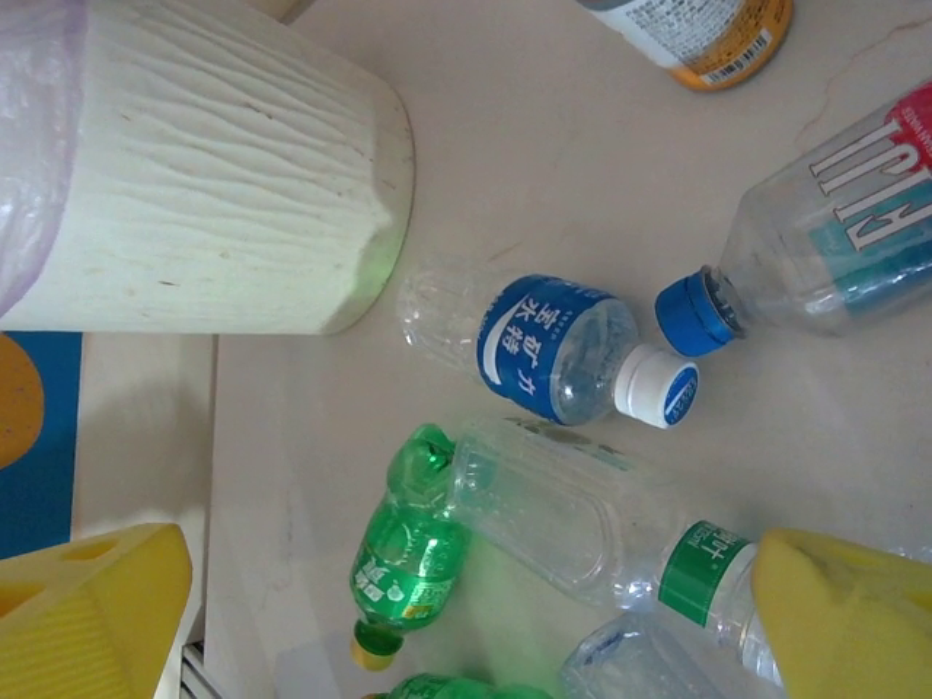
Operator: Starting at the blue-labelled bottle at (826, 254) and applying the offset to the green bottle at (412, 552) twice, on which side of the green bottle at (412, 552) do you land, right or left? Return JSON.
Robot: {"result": "left"}
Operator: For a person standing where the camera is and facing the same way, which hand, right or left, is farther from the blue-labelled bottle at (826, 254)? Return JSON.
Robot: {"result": "left"}
